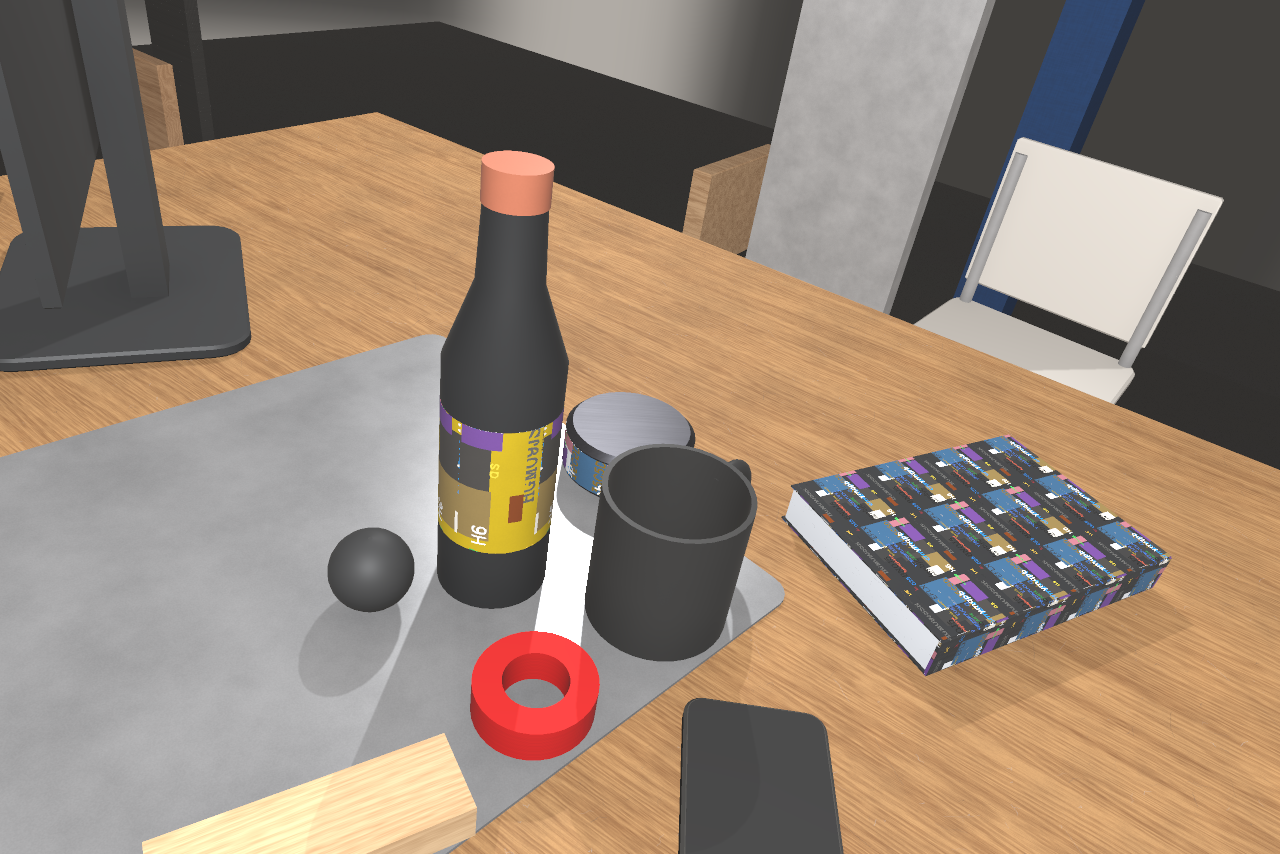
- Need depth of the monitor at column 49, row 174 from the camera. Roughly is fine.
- roughly 429 millimeters
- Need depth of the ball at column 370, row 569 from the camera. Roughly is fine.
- roughly 427 millimeters
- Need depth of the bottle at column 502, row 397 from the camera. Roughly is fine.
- roughly 390 millimeters
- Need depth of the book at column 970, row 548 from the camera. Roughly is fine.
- roughly 526 millimeters
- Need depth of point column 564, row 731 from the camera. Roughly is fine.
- roughly 389 millimeters
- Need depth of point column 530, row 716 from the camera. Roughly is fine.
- roughly 391 millimeters
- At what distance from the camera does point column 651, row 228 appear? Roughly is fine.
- roughly 952 millimeters
